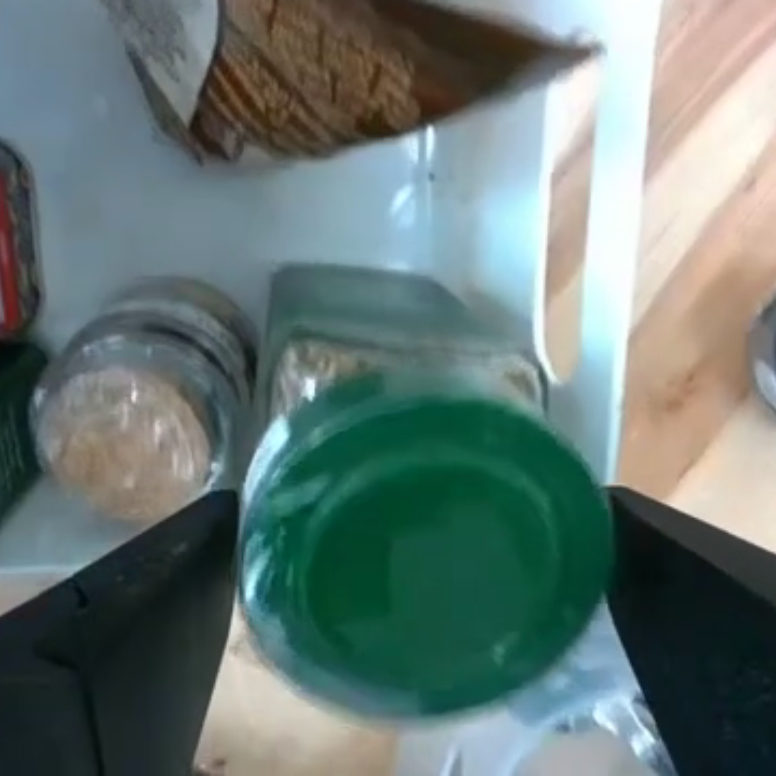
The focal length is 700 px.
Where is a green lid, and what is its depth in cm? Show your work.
Pixel: (427, 559)
Edge pixels: (242, 545), (611, 545)
Apparent size = 611 - 242 = 369 px
Actual size: about 4.5 cm
Depth = focal length * actual size / apparent size = 700 * 4.5 / 369 = 8.5 cm
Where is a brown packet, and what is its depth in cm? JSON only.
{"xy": [285, 78], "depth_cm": 9.1}
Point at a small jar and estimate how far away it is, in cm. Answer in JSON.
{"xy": [145, 389], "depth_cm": 12.3}
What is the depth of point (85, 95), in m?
0.17
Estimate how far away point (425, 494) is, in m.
0.08
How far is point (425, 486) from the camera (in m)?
0.08
